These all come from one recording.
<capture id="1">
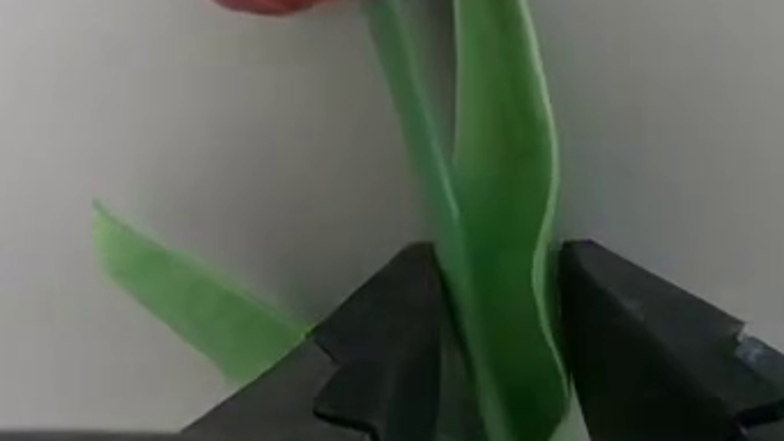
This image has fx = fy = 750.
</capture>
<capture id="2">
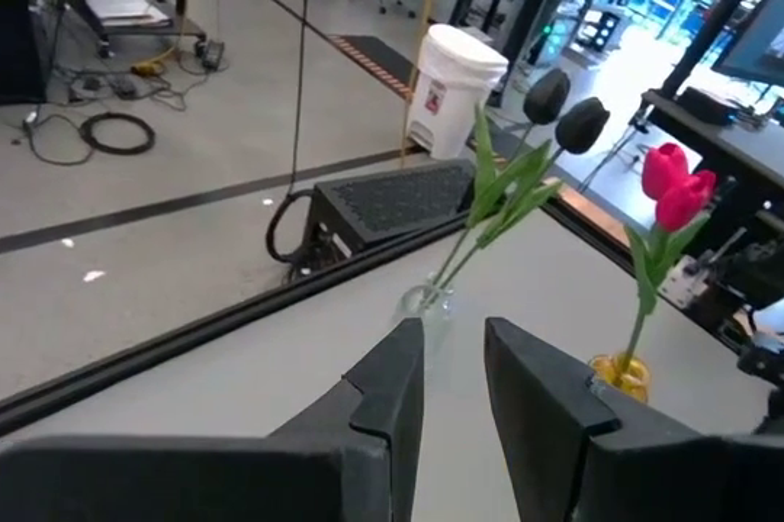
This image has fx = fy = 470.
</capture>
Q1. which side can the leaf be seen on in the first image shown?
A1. left

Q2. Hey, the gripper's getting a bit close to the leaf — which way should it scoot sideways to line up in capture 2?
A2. right

